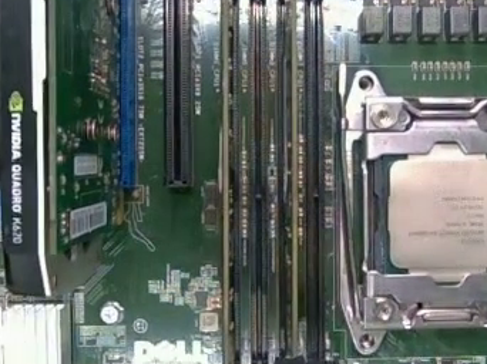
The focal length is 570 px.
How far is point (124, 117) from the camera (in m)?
0.196
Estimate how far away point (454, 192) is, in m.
0.200
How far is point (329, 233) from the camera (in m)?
0.206
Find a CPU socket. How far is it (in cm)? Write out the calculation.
Position in the image: (446, 204)
Endpoints: (445, 98), (445, 327)
Apparent size = 327 − 98 = 229 px
Actual size ≈ 8.2 cm
Depth = focal length × actual size / apparent size = 570 × 8.2 / 229 = 20.4 cm
